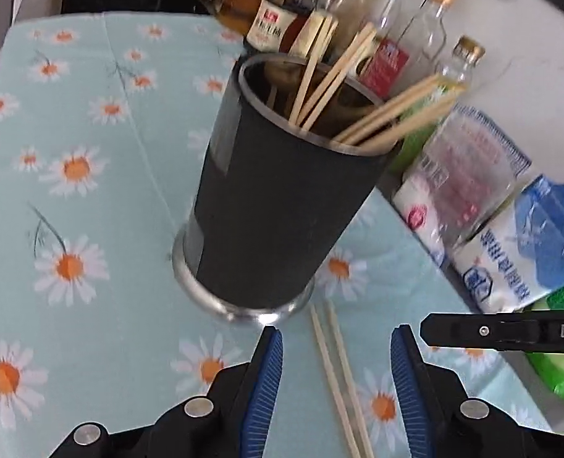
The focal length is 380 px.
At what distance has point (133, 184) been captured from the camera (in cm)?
33.1

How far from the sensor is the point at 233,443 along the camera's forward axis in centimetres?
7.2

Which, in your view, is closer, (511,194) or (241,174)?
(241,174)

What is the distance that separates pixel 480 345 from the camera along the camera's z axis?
171mm

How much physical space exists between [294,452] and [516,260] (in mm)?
291

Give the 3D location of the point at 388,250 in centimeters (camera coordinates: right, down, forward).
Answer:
(11.1, 2.3, 38.8)

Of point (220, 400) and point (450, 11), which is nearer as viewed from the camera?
point (220, 400)

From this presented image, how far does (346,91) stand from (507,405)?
1.073 ft

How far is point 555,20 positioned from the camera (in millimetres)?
308

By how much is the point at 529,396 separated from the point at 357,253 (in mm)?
246

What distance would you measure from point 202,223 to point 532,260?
0.32m

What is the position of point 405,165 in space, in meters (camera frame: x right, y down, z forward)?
(0.160, -0.085, 0.478)

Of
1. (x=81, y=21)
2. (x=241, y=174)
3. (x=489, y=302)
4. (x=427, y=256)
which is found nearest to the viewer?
(x=241, y=174)

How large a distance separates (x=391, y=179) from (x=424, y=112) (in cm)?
31.3

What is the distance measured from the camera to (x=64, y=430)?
184 mm

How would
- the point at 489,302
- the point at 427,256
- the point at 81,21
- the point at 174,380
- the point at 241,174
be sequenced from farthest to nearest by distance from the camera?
the point at 81,21
the point at 427,256
the point at 489,302
the point at 174,380
the point at 241,174

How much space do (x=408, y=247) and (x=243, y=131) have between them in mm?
276

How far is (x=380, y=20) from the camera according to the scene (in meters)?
0.46

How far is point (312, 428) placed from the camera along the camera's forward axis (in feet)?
0.79

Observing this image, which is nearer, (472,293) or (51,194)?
(51,194)

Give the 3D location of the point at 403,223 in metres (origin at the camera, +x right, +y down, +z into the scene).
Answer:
(0.139, -0.007, 0.424)

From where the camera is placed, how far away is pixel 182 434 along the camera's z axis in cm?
7.0

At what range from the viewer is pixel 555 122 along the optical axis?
0.34 meters
